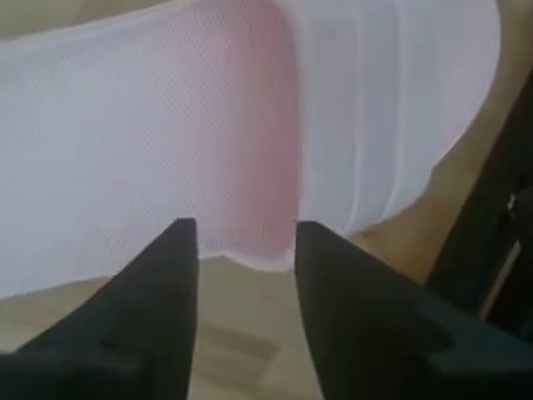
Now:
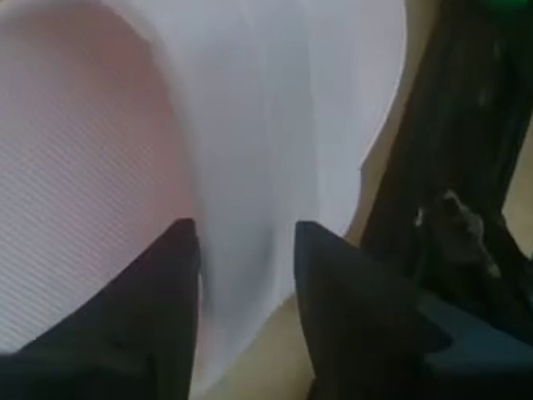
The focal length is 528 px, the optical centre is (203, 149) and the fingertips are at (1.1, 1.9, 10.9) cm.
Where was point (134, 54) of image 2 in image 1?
[282, 37]
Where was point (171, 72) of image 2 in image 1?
[301, 57]
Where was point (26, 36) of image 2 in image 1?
[215, 14]
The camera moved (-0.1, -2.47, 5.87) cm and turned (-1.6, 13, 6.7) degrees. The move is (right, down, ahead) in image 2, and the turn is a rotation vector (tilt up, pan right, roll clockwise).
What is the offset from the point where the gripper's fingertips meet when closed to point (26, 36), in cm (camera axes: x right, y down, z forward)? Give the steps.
In image 1: (215, 14)
Lens distortion: small
Corrected for the turn = (215, 14) rotated by (1.6, -13, -6.7) degrees = (76, 1)
Parallax in x = 76 - 26 = 50 px
Pixels from centre = 76 - 203 = -127 px
Depth = (focal length * move right - pixels from centre * move ahead) / parallax = (528 * (-0.1) - (-127) * 5.87) / 50 = (-52.8 - (-745.49)) / 50 = 692.69 / 50 = 13.9 cm
Right of the camera = (x - centre x) * depth / focal length = (26 - 203) * 13.9 / 528 = -4.7 cm
Down from the camera = (y - centre y) * depth / focal length = (36 - 149) * 13.9 / 528 = -3.0 cm
From the fingertips = (right, down, depth) - fingertips = (-4.7, -3.0, 13.9) - (1.1, 1.9, 10.9) = (-5.8, -4.9, 3.0) cm
Between the fingers? no
